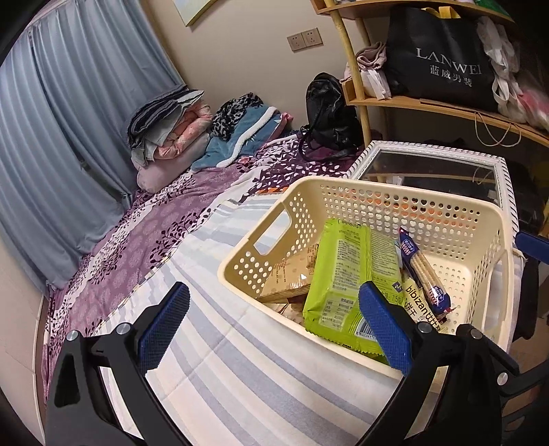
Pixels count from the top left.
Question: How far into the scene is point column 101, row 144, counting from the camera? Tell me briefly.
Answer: Roughly 100.9 cm.

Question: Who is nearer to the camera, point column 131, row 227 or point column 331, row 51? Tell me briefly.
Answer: Point column 331, row 51, I think.

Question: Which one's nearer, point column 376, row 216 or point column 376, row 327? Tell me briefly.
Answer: Looks like point column 376, row 327.

